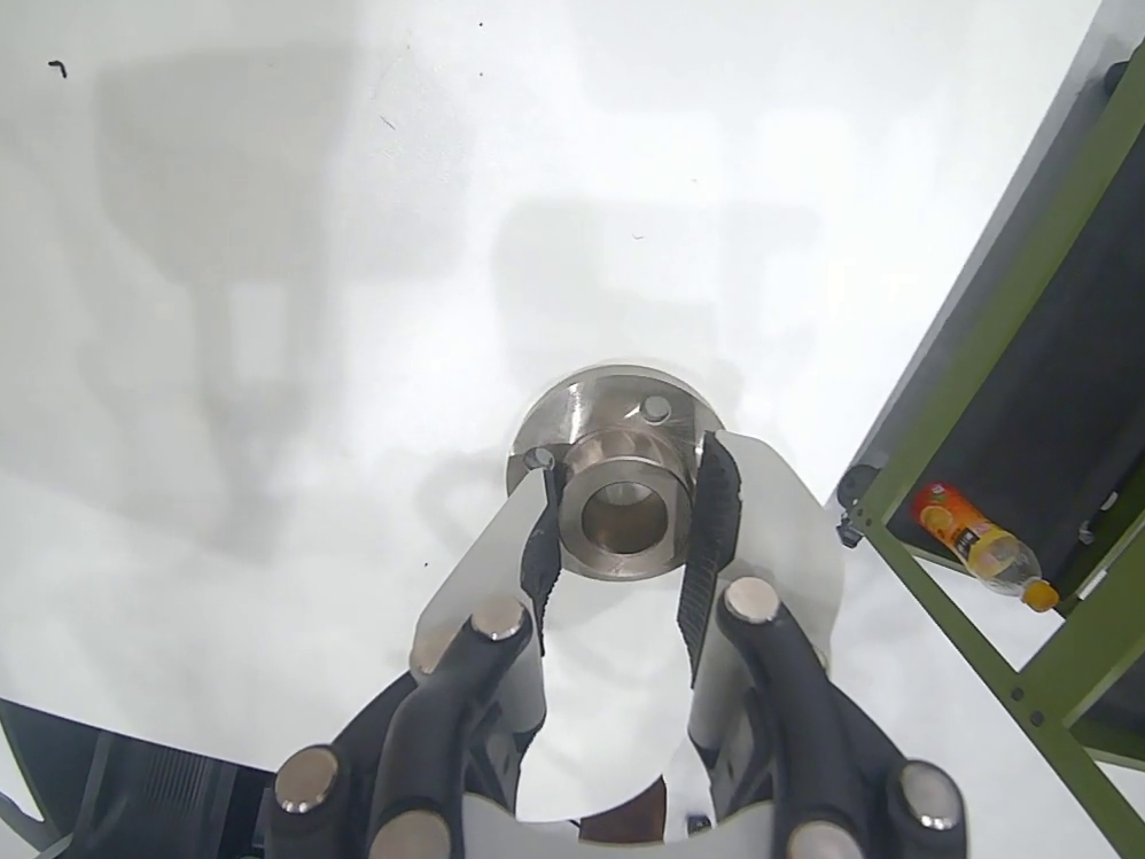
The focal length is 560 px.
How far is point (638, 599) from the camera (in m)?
0.157
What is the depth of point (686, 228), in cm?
11.5
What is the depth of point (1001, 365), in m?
0.630
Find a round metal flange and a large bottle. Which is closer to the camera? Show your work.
Round metal flange: at (623, 429), depth ≈ 12.6 cm
Large bottle: at (990, 552), depth ≈ 61.3 cm
Comparison: 12.6 < 61.3
Answer: round metal flange
